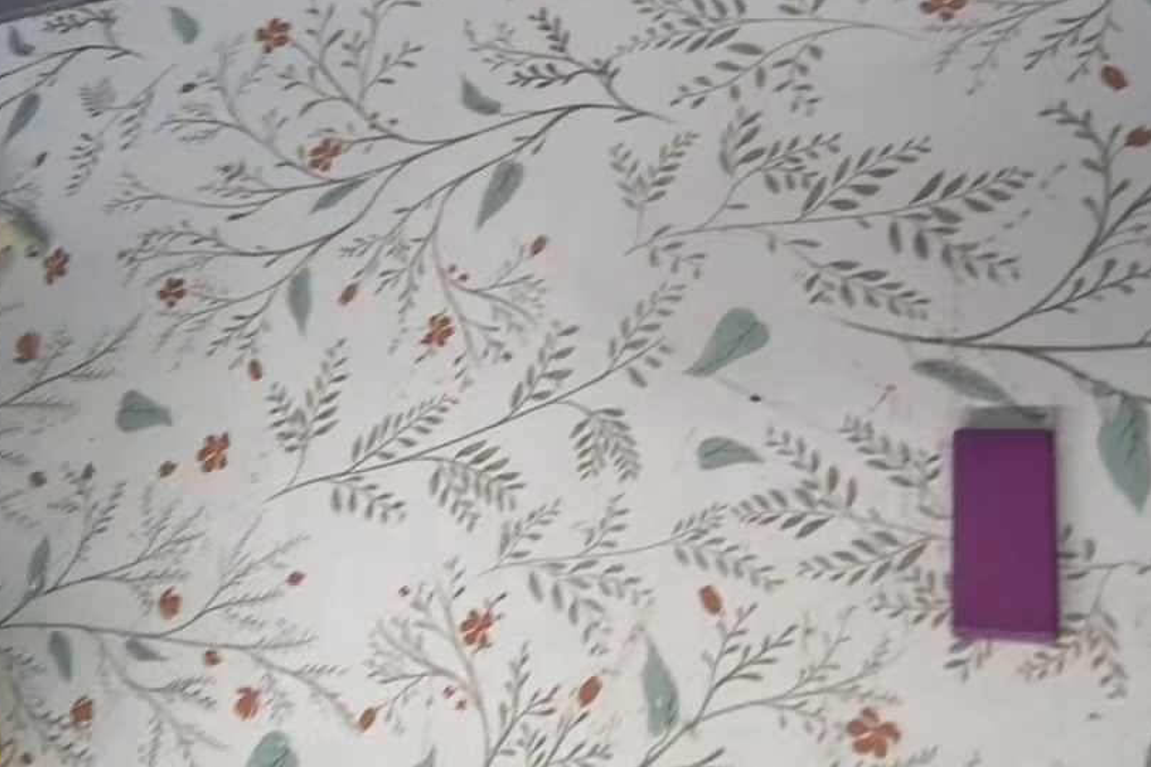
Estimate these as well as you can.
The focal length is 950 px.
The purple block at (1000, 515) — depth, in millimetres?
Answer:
Close to 289 mm.
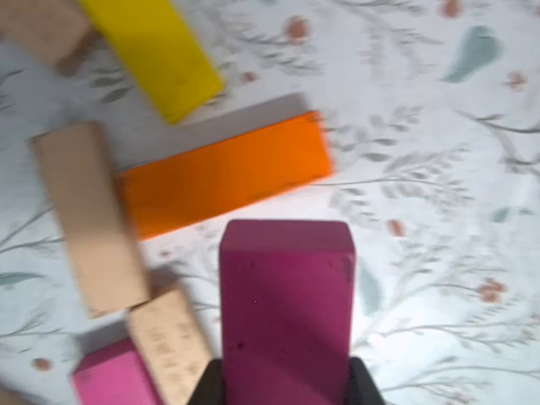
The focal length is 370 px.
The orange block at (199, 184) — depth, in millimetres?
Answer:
Close to 158 mm.
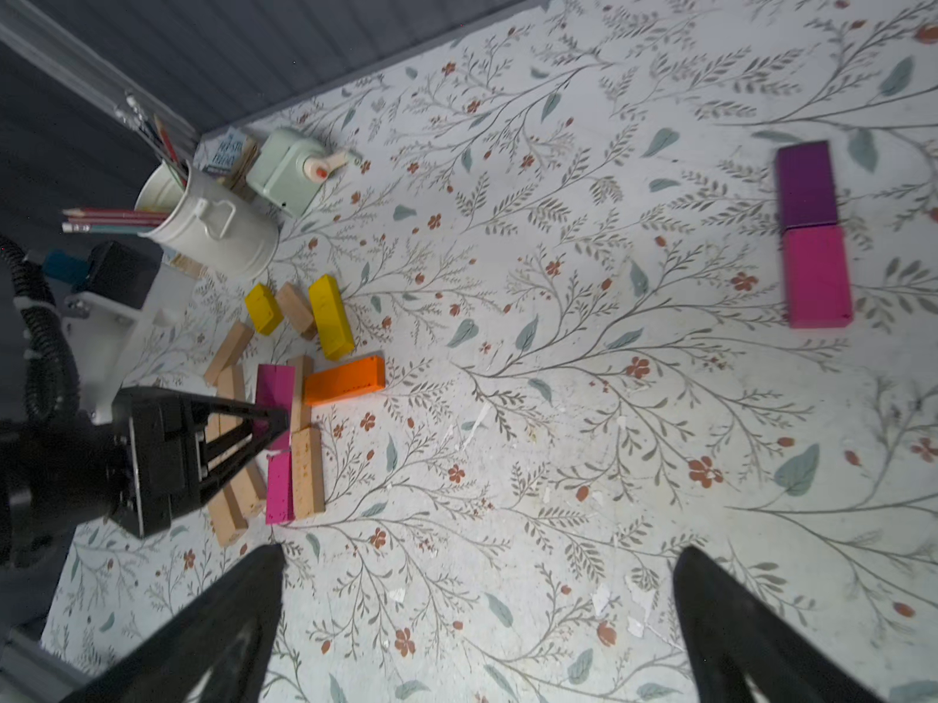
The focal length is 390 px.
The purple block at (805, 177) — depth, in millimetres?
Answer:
Close to 269 mm.
